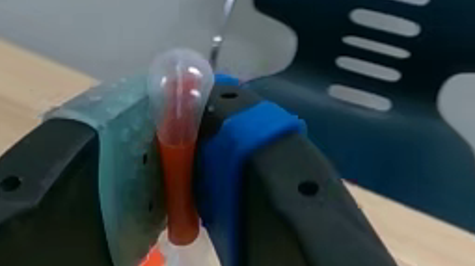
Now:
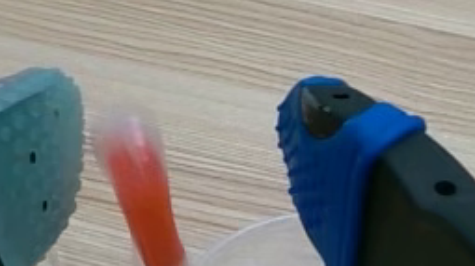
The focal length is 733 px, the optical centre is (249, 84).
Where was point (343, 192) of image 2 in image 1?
on the gripper
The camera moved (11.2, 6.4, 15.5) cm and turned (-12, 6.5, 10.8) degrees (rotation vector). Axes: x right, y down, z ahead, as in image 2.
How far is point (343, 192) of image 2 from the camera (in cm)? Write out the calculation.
Match in image 1: it moves with the camera, so can't triangulate
Depth by eye ≈ 8.7 cm
